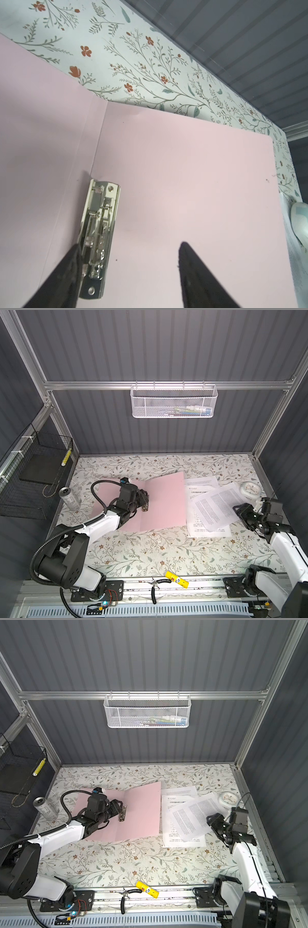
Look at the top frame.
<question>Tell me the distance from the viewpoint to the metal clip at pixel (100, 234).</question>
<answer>Approximately 6.8 in</answer>
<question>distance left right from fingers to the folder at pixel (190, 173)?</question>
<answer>2.9 in right</answer>
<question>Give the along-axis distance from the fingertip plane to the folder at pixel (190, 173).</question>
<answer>Approximately 4.4 in</answer>
